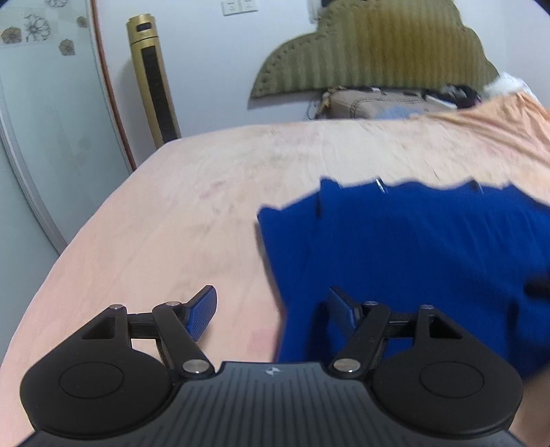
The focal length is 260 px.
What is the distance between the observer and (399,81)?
49.18 inches

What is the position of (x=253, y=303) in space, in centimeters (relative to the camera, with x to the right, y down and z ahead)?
(-1.7, 6.3, 21.1)

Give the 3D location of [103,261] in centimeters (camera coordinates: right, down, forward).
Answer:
(-21.4, 4.1, 27.3)

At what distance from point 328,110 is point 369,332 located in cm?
131.3

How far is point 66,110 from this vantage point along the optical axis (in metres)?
0.704

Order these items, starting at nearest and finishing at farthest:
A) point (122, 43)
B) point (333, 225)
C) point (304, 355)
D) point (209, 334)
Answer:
point (304, 355), point (209, 334), point (333, 225), point (122, 43)

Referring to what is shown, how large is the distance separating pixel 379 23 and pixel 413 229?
1471 millimetres

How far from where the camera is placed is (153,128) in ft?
3.359

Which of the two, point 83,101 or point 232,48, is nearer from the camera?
point 83,101

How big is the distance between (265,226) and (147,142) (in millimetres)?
1339

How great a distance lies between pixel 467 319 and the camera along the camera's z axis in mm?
158

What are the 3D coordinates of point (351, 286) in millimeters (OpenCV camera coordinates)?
(61, 46, 193)

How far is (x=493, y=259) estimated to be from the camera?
0.186 metres

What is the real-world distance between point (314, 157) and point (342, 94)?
35.34 inches

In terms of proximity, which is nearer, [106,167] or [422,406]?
[422,406]

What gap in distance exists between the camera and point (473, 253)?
199 mm

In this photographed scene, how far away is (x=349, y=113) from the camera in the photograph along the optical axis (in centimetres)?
100.7

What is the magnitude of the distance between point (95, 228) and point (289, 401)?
1.340 ft

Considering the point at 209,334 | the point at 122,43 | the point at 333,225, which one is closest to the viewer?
the point at 209,334

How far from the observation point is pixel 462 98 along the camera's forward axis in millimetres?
851

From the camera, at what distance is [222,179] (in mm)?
406

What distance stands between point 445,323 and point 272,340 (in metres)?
0.134

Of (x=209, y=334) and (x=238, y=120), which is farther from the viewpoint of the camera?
(x=238, y=120)
